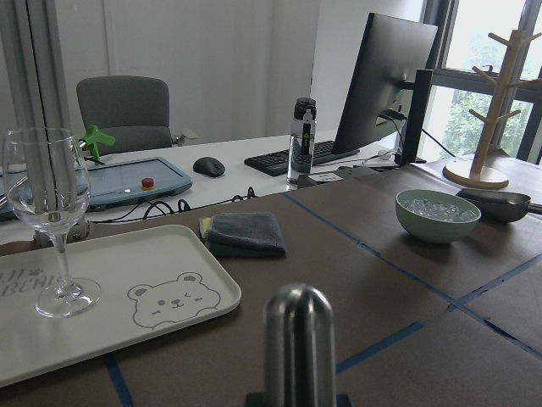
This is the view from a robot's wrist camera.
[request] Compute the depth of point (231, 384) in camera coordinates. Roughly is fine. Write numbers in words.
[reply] thirty-seven centimetres
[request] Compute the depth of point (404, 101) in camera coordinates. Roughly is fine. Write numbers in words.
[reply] one hundred eighteen centimetres
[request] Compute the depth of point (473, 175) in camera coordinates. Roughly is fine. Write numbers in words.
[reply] ninety-five centimetres
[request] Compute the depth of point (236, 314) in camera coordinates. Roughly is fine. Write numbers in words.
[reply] forty-six centimetres
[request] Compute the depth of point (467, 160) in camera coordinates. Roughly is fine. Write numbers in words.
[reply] one hundred eleven centimetres
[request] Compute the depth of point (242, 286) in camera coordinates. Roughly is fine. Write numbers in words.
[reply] fifty-one centimetres
